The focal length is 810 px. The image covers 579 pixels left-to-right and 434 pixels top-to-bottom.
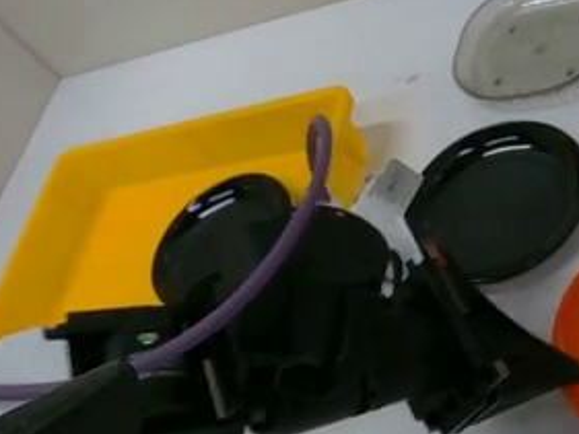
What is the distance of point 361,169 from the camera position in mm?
719

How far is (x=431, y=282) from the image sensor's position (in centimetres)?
44.0

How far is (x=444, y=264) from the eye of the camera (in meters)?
0.454

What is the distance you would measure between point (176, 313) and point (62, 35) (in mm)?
790

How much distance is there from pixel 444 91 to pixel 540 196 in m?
0.173

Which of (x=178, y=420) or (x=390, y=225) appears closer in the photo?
(x=178, y=420)

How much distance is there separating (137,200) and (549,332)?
0.500m

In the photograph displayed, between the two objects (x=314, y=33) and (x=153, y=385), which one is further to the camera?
(x=314, y=33)

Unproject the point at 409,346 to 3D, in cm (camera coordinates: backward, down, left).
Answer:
(-41.8, 6.8, -6.3)

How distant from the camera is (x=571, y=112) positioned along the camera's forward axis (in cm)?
63.2

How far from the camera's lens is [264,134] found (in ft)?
2.557

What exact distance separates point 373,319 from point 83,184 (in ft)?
1.992

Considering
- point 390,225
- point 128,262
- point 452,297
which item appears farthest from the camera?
point 128,262

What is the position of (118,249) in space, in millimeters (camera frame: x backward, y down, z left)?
(-860, 35, 173)

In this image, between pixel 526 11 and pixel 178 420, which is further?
pixel 526 11

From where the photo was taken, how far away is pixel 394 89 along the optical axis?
77.1cm

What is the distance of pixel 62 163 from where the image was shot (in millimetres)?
900

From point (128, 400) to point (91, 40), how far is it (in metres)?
0.995

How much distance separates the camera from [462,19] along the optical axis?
77.3 centimetres

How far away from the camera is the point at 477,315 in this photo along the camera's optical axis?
1.482 feet

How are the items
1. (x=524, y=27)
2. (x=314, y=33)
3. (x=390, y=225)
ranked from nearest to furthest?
(x=390, y=225), (x=524, y=27), (x=314, y=33)

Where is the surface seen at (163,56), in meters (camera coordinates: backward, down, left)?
(-1.047, -0.197, 0.152)

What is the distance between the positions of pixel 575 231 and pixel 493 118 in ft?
0.488
